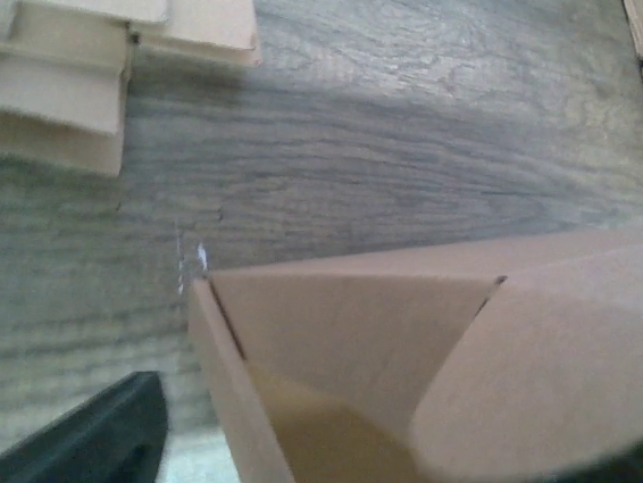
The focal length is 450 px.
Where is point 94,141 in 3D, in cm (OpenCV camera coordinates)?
(-8.8, -3.9, 17.3)

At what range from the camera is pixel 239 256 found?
0.215 m

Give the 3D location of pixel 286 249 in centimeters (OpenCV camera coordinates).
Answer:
(-1.7, 0.4, 22.7)

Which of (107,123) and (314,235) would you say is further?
(314,235)

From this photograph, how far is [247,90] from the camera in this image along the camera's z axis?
0.776 ft

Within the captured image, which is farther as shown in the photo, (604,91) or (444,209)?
(604,91)

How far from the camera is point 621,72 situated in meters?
0.410

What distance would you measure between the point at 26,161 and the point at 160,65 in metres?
0.077

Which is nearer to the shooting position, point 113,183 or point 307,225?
point 113,183

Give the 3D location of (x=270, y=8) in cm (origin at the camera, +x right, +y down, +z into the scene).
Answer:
(-2.9, -13.5, 25.5)

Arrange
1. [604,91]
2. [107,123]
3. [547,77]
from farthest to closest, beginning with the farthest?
[604,91], [547,77], [107,123]

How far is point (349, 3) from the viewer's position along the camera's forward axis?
28.1cm

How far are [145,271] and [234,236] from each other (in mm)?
43

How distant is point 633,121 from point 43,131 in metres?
0.462

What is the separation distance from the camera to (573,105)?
0.363 meters

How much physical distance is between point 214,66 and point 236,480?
0.653ft

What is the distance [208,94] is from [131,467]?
0.186 meters

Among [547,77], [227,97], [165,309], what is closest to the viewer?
[165,309]

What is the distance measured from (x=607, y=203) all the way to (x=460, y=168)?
0.510ft

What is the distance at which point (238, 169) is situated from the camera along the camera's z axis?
0.737 ft

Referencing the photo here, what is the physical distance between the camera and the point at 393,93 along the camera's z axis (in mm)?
280

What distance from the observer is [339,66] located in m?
0.266

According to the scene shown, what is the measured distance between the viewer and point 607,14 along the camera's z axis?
1.383 ft
